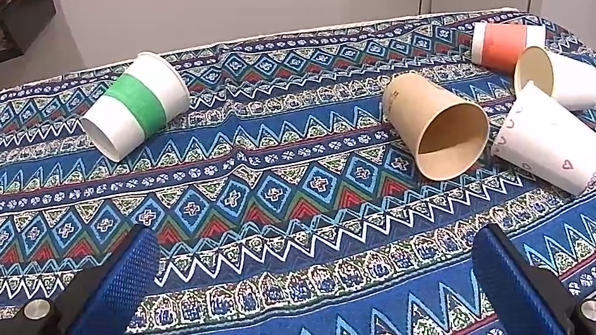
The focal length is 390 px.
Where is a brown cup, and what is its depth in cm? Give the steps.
Location: (446, 130)
Endpoints: (383, 105), (479, 155)
Span in the image = sqrt((479 - 383)**2 + (155 - 105)**2) = 108 px
Real span ~ 9.7 cm
Distance = focal length * real span / span in the image = 390 * 9.7 / 108 = 35.0 cm
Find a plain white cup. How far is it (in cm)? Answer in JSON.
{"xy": [572, 81], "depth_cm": 34.0}
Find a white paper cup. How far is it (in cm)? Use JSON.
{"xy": [541, 136], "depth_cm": 27.1}
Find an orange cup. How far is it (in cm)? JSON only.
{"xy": [498, 44], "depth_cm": 42.5}
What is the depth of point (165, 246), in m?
0.254
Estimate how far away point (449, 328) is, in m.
0.201
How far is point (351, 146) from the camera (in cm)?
34.4
